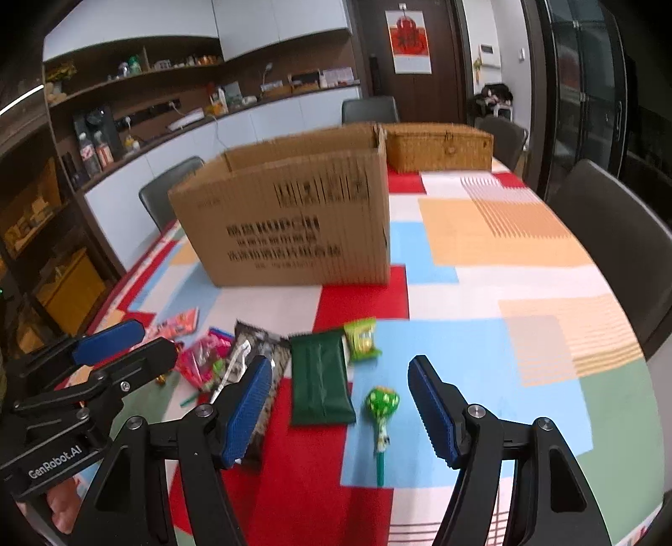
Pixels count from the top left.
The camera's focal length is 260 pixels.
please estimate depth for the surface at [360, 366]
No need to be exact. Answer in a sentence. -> The camera is 22 cm from the surface at [360, 366].
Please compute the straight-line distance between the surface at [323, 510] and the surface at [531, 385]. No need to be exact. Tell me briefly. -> 20 cm or so.
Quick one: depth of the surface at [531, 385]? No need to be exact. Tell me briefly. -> 17 cm, roughly.
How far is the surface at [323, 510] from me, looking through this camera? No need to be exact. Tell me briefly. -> Estimated at 13 cm.
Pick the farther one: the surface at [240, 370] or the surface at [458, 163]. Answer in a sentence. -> The surface at [458, 163] is further away.
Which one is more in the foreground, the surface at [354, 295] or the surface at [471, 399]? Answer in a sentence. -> The surface at [471, 399] is closer to the camera.
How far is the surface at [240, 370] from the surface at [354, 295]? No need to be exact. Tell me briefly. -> roughly 14 cm
